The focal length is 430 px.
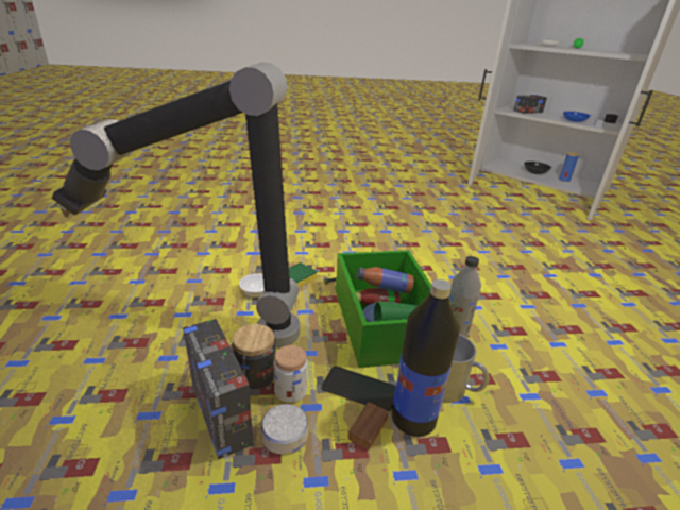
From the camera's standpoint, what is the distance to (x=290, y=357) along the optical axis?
0.814 metres

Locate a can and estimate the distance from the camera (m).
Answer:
(284, 428), 0.752 m

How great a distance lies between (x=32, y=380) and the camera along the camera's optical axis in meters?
0.858

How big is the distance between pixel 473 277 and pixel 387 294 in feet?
0.751

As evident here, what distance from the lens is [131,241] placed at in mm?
1364

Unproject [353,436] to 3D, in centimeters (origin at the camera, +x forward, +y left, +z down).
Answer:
(76.8, -2.4, 32.6)

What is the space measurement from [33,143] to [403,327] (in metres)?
2.236

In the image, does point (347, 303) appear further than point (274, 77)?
Yes

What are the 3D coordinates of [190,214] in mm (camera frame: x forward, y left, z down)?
(1562, 546, -150)

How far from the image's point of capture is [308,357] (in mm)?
957

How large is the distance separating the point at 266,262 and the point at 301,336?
0.226 meters

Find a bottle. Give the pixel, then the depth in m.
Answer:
(386,279), 1.063 m

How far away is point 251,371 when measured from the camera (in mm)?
837

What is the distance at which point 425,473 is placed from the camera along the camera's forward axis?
0.731 metres

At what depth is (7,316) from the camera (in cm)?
102.3

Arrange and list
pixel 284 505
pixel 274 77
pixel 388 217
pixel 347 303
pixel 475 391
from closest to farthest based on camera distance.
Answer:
1. pixel 284 505
2. pixel 274 77
3. pixel 475 391
4. pixel 347 303
5. pixel 388 217

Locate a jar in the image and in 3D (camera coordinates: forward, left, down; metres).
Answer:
[290,373], at (0.803, 0.093, 0.223)

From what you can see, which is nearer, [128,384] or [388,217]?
[128,384]

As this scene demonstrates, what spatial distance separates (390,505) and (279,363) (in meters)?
0.299

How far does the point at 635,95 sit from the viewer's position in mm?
1473

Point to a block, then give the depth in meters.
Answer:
(368,425), 0.782 meters
